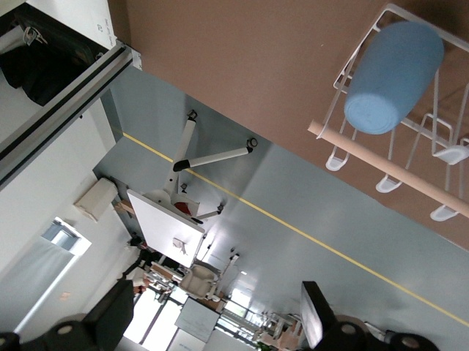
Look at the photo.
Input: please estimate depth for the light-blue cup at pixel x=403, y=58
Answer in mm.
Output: I'd say 276 mm.
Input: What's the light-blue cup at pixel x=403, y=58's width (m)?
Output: Just about 0.070 m.
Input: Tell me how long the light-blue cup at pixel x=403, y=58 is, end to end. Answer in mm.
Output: close to 130 mm
